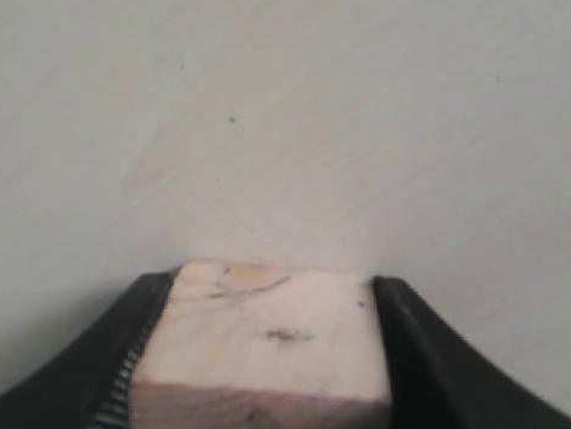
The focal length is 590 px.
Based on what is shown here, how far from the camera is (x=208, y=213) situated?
0.404 feet

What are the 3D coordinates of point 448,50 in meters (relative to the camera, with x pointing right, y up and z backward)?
(0.030, 0.030, -0.108)

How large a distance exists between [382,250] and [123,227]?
0.054 metres

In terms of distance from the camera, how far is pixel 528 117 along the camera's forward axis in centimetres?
11.2

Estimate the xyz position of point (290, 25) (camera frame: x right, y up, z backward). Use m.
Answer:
(0.001, 0.035, -0.109)

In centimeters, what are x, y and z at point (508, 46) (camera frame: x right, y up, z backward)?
(4.1, 3.1, -10.8)

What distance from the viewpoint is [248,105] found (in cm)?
11.5

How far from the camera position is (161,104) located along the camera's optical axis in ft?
0.380

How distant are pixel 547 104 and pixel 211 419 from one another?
0.264 ft

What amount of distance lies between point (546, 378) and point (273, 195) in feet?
0.226

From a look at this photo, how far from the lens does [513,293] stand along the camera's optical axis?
124mm

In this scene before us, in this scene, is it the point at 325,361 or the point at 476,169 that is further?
the point at 476,169

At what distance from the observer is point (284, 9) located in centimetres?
10.8

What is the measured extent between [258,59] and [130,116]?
28 mm

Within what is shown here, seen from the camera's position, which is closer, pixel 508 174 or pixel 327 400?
pixel 327 400

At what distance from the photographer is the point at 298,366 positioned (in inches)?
3.71

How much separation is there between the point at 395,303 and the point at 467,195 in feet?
0.093

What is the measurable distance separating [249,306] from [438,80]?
0.055 meters

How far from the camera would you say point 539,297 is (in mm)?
124

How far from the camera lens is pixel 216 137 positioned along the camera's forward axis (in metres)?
0.117

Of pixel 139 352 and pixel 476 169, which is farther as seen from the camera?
pixel 476 169
